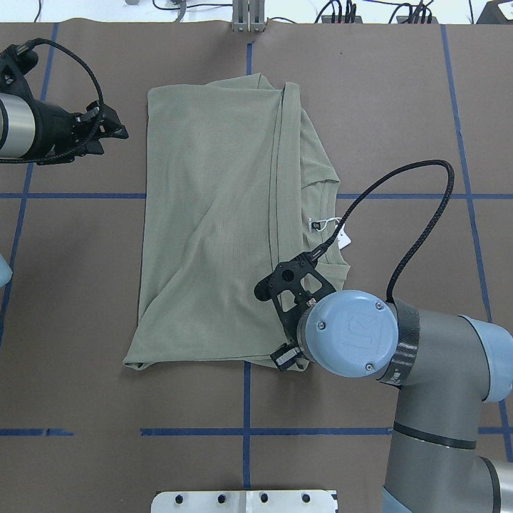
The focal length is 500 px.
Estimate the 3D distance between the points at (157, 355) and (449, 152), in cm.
64.2
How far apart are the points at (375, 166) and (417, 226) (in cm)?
13.9
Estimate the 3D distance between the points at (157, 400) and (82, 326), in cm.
17.6
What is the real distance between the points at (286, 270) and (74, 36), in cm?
74.7
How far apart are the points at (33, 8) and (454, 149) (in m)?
1.020
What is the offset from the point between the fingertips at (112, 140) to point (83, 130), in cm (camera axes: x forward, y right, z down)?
-10.9, -0.7, 1.2
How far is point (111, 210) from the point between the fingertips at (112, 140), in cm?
15.5
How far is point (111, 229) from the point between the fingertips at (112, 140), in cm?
16.7
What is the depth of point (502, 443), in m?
0.758
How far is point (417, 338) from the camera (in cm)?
45.2
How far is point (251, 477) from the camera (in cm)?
73.5
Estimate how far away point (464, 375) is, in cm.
44.9
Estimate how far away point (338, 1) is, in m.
1.122
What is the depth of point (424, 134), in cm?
94.7
